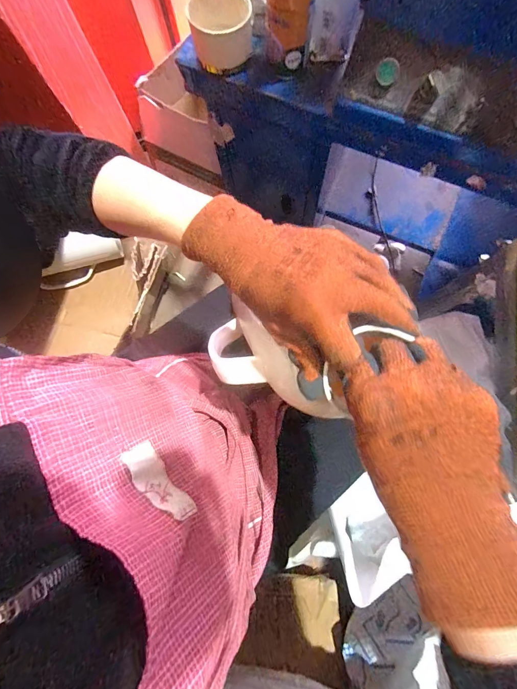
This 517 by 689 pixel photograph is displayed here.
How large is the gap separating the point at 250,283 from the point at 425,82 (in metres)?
0.409

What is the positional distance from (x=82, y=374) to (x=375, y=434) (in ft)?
0.651

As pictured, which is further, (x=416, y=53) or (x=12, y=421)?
(x=416, y=53)

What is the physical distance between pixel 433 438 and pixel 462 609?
69mm

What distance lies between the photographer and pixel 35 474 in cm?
19.4

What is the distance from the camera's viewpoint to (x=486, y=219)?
0.835m

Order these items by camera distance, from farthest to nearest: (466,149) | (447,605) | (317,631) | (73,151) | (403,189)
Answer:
(403,189), (317,631), (466,149), (73,151), (447,605)

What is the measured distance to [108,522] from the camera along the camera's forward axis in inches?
8.07

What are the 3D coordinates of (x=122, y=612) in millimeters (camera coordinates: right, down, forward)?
(-67, 131, 184)

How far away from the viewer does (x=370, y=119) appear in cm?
43.7

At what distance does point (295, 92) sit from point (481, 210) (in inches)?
26.53

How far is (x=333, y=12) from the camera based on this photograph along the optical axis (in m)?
0.429

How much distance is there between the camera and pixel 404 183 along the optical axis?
961 mm

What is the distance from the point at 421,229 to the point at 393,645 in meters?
0.934

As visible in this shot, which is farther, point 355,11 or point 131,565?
point 355,11

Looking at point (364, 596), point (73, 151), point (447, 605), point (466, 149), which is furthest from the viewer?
point (364, 596)

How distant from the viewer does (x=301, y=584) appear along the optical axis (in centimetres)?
69.3

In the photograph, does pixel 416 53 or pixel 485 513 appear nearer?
pixel 485 513

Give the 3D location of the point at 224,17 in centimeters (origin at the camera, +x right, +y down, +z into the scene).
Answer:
(-5.0, -48.9, 45.0)

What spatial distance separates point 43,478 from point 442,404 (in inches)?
8.44

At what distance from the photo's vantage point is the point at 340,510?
540mm

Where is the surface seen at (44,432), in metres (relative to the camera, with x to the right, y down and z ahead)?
(-0.122, 0.048, 0.202)

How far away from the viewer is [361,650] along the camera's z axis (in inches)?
22.12
